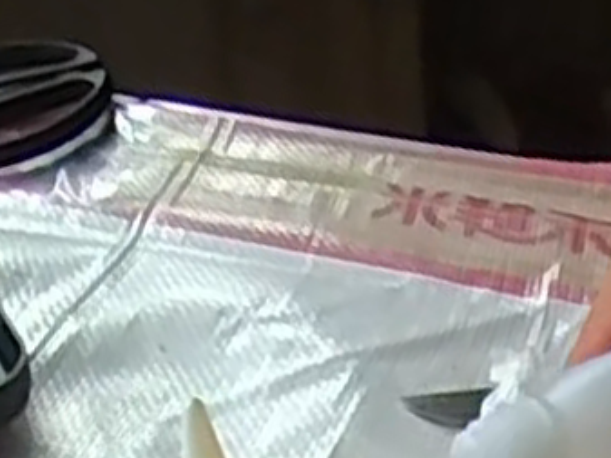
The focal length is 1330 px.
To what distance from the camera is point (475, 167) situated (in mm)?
468

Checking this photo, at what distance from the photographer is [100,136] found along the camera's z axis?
514 mm

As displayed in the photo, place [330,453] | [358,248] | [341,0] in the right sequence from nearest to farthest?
1. [330,453]
2. [358,248]
3. [341,0]

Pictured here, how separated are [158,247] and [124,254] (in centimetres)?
1.2

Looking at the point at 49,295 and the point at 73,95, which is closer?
the point at 49,295

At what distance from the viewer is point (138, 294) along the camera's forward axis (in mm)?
425

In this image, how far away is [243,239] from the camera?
0.45 metres

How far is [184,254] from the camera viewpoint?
44.2cm

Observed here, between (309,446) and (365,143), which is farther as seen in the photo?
(365,143)

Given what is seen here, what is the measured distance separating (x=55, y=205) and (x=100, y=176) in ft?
0.08

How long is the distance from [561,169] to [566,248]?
4.6 cm

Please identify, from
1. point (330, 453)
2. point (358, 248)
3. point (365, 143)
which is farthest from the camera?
point (365, 143)

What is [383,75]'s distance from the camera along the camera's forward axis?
6.104 feet

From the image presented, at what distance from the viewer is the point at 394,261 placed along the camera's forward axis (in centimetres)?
42.6

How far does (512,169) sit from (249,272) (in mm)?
103

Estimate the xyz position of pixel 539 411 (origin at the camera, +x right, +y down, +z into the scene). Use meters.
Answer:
(0.042, 0.033, 0.243)

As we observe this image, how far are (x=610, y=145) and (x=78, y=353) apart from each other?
1636 mm

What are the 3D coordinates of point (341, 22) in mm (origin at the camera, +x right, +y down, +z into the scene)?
(49, -278, 1792)

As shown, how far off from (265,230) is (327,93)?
1390mm

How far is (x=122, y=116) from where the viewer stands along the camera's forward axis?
0.53 m

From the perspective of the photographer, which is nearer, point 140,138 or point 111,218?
point 111,218

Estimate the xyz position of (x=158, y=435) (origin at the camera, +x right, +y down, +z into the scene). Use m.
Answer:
(-0.041, 0.057, 0.367)

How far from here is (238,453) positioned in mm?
360
